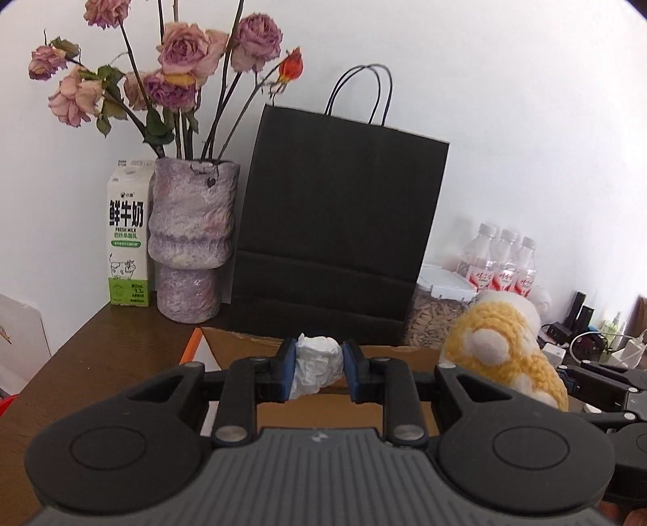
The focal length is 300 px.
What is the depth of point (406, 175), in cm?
37.5
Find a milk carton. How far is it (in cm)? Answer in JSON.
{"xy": [131, 181], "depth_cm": 37.3}
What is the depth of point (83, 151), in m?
0.425
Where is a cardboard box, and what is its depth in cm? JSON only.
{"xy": [216, 347], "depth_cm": 31.8}
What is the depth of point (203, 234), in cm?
38.2
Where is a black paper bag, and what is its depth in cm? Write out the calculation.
Pixel: (340, 207)
Endpoints: (242, 215), (424, 251)
Span in the image = √((424 - 242)² + (251 - 215)²) = 186 px
Real span ≈ 25.3 cm
Depth = focal length · real span / span in the image = 300 · 25.3 / 186 = 40.8 cm
